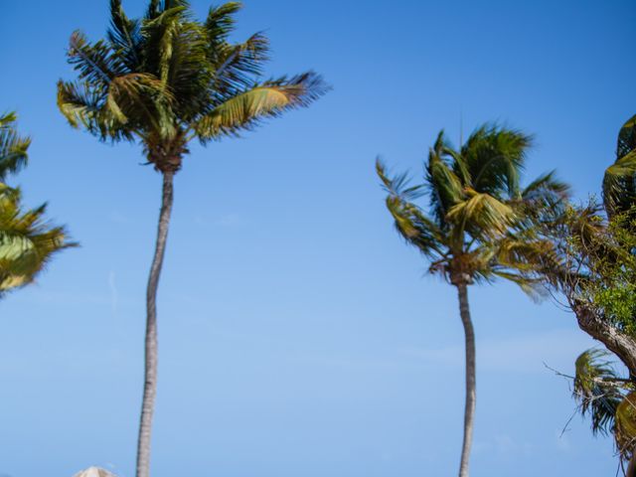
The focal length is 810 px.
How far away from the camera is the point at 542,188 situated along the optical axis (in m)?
20.3

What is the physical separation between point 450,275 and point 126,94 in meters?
9.24

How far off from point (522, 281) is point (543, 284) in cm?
272

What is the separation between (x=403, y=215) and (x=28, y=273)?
30.4 ft

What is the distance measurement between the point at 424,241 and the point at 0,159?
1060 cm

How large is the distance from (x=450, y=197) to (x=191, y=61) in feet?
25.0

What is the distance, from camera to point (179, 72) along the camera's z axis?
16828 mm

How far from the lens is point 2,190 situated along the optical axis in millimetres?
18172

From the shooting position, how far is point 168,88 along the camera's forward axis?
16.8 meters

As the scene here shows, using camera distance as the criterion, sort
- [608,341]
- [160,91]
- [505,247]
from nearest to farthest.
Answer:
[608,341]
[160,91]
[505,247]

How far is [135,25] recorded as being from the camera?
16.7 metres

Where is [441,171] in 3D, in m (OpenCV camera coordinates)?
(3.19, -1.73, 20.95)

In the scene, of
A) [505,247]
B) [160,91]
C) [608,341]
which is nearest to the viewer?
[608,341]

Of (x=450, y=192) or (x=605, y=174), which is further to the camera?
(x=450, y=192)

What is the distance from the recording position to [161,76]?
16500mm

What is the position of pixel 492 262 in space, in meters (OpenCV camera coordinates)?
(4.34, 0.61, 20.22)

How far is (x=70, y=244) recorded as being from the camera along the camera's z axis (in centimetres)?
1864

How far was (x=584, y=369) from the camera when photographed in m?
18.2

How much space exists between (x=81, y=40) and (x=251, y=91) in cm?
357

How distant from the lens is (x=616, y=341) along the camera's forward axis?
43.8 ft

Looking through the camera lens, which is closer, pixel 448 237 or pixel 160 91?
pixel 160 91

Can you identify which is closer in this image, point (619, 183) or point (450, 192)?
point (619, 183)

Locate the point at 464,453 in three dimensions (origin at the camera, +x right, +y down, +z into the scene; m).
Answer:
(3.44, 5.04, 19.06)
